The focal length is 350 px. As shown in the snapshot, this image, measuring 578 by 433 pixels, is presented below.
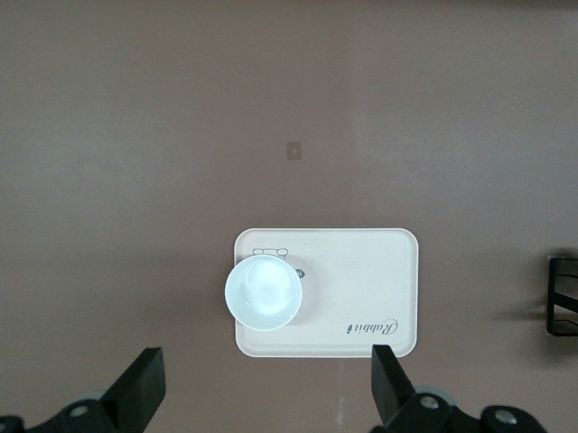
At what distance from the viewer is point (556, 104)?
1.867 ft

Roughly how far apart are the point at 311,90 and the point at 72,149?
0.42 metres

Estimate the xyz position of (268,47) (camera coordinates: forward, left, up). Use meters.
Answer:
(0.576, 0.038, 0.286)

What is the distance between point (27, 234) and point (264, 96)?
1.553ft

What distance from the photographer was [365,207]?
586mm

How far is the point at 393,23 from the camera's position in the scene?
568mm

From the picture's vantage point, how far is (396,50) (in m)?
0.57

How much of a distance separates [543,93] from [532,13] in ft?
0.42

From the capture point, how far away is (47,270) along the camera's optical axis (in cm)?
60.6

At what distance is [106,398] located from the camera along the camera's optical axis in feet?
0.38

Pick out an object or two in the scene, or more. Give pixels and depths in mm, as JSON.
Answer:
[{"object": "tray", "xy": [362, 280], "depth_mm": 592}, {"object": "bowl", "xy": [262, 291], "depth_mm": 581}, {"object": "rack", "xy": [562, 296], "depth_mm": 562}]

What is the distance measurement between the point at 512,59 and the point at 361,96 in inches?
9.95

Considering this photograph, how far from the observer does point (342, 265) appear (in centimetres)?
59.1

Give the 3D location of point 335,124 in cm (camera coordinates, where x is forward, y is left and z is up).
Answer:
(58.0, -7.2, 16.0)

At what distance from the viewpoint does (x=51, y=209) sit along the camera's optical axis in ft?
1.97
